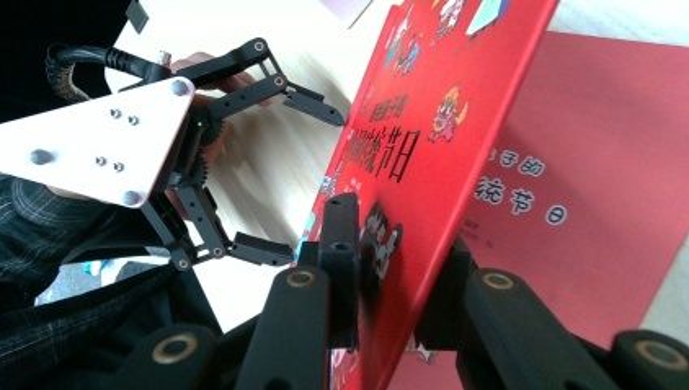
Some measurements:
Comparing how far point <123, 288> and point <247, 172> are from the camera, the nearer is point <247, 172>.
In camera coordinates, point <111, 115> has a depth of 6.0 in.
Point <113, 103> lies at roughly 6.0 in from the camera.
